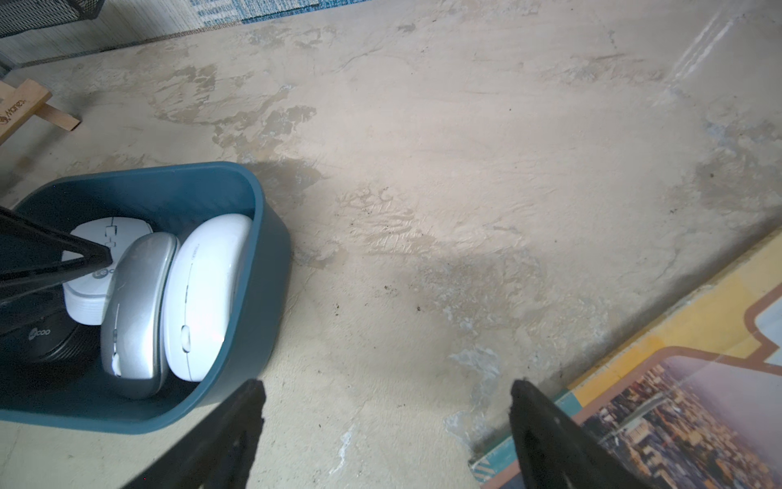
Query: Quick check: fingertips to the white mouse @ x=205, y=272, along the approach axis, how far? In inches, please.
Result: That'd be 3.7 inches.
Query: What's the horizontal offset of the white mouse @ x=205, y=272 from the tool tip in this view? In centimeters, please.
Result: 12.3 centimeters to the left or so.
